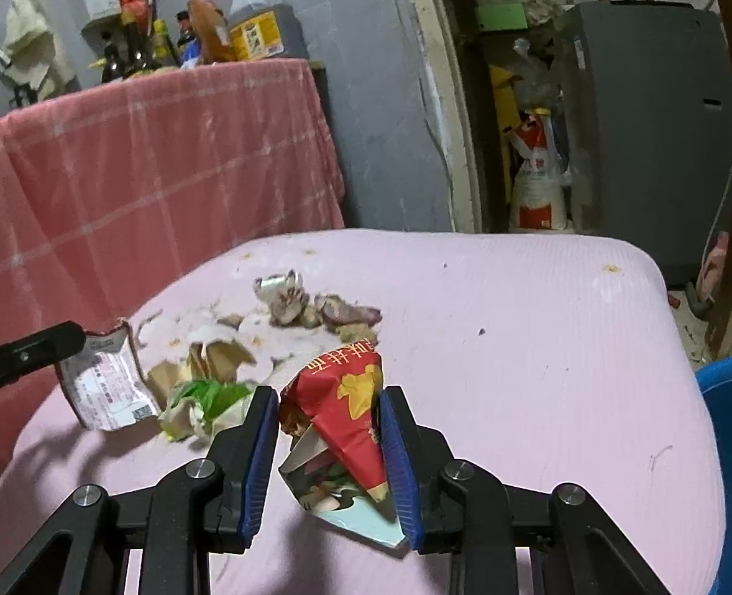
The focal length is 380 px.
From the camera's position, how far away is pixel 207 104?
42.0 cm

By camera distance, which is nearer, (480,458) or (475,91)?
(480,458)

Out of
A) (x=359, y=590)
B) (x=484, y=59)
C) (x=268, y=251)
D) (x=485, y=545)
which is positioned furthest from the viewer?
(x=484, y=59)

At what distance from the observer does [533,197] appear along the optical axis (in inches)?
57.66

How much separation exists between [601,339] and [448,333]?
0.302ft

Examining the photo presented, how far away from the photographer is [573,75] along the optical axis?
3.065 ft

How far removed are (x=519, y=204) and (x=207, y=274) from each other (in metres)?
1.461

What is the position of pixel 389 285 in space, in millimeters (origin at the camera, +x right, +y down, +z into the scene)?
(18, -9, 295)

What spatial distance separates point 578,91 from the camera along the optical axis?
0.937 meters

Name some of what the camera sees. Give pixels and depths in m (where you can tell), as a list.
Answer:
- pink checked cloth (127, 183): 0.337 m
- foil wad (282, 295): 0.260 m
- red crumpled wrapper (344, 413): 0.111 m
- grey fridge (649, 120)

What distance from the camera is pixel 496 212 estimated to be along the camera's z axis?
60.48 inches

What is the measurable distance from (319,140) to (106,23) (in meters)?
0.711

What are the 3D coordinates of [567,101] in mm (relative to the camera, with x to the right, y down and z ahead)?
(757, -701, 1121)

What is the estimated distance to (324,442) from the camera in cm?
10.8

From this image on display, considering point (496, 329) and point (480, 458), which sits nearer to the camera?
point (480, 458)

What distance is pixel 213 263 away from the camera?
40.4 centimetres

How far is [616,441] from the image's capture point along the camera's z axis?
0.126 m

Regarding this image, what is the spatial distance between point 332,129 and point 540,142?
1043mm
